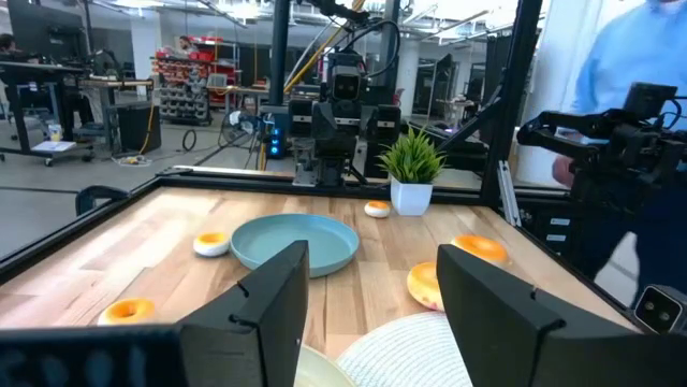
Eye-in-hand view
**Forward gap along the approach axis between gripper tips and the orange donut near (x=480, y=246) (m)? A rough figure will do.**
0.32

**Would lining up on the orange donut near (x=480, y=246) mean heading right?**
yes

**What is the lateral distance, with direction, from the gripper tips to the teal plate near (x=261, y=238) (m)? A rough figure will do.**
0.14 left

**What's the along-axis gap between the gripper tips and the teal plate near (x=261, y=238) (m)? A rough figure will do.**
0.37

